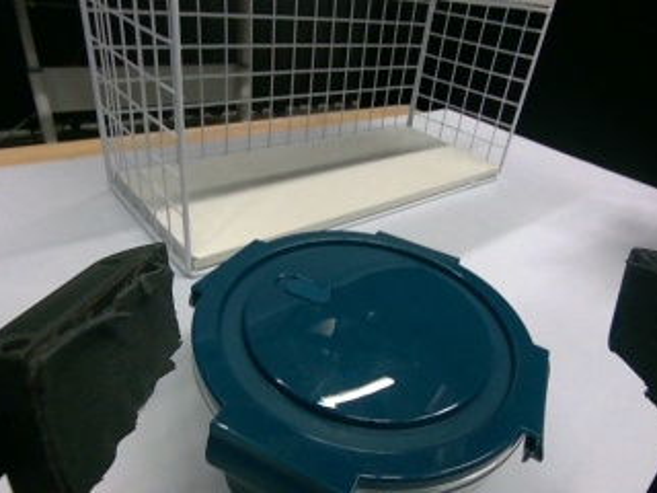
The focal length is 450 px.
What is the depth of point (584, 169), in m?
0.623
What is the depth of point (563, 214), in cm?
48.2
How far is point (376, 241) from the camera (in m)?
0.246
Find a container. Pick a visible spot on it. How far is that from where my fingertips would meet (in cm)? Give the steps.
Where the fingertips would meet: pixel (389, 276), depth: about 11.4 cm
Container: pixel (378, 339), depth: about 18.0 cm
Ahead = object depth - fingertip depth = 18.0 - 11.4 = 6.6 cm
Right of the fingertips: about 0.1 cm
Down from the fingertips: about 3.0 cm
Total distance = sqrt(ahead^2 + right^2 + down^2) = sqrt(6.6^2 + 0.1^2 + 3.0^2) = 7.3 cm
